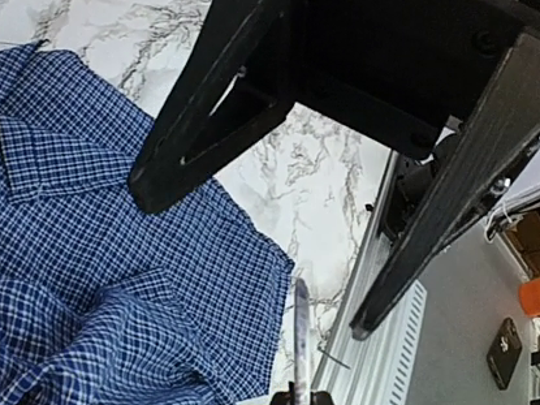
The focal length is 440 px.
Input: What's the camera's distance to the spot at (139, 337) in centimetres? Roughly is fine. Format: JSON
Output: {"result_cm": 22}
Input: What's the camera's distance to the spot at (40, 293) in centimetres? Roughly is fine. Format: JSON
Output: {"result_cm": 19}
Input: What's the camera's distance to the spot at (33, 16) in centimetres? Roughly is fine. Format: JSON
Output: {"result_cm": 34}
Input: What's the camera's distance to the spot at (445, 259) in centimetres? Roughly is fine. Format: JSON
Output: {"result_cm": 63}
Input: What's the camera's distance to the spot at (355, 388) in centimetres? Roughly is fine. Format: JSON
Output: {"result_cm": 41}
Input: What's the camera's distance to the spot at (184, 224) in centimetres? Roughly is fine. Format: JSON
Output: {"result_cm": 36}
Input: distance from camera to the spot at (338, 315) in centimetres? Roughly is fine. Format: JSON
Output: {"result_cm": 44}
